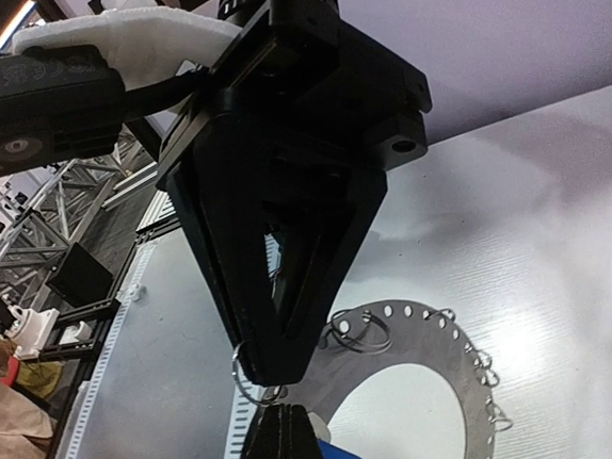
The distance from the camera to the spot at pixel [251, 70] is 0.095 metres.
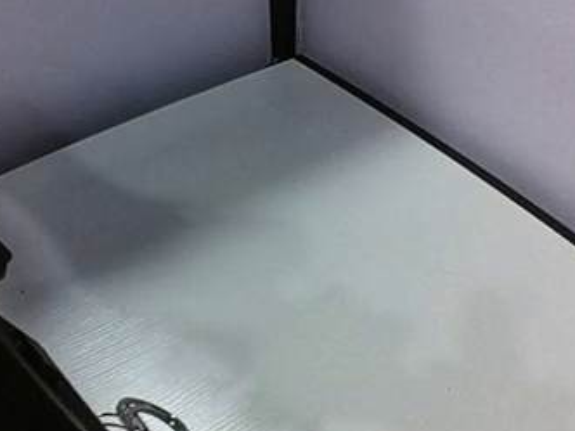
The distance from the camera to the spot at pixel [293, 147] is 0.714 metres.
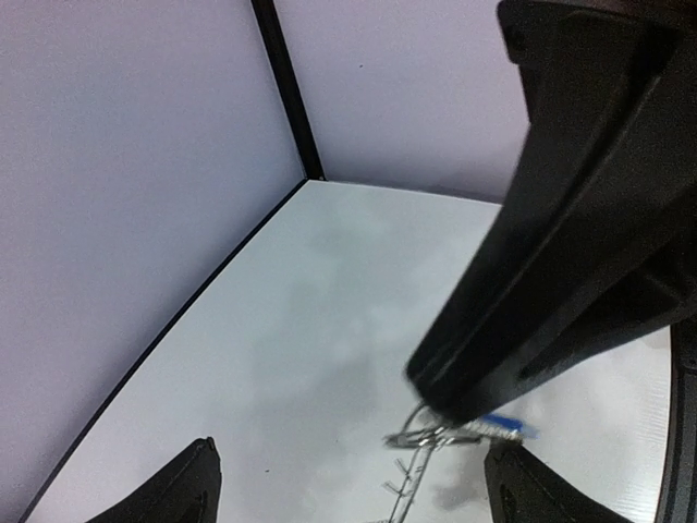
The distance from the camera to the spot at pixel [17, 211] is 0.347 metres.
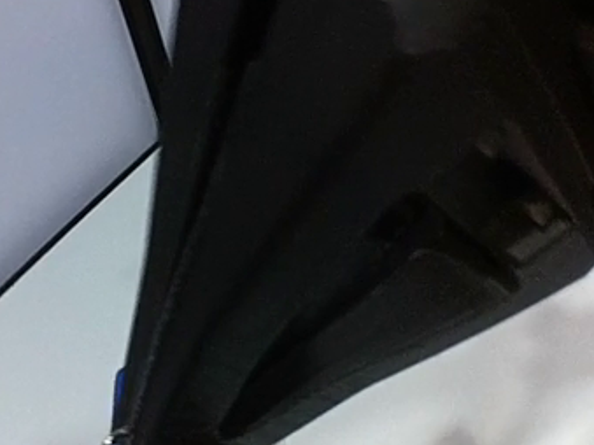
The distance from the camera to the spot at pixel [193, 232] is 0.070 metres.
